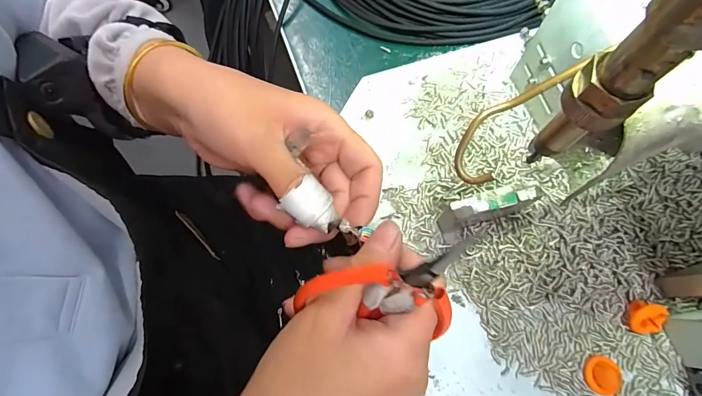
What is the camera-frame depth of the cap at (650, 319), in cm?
21.9
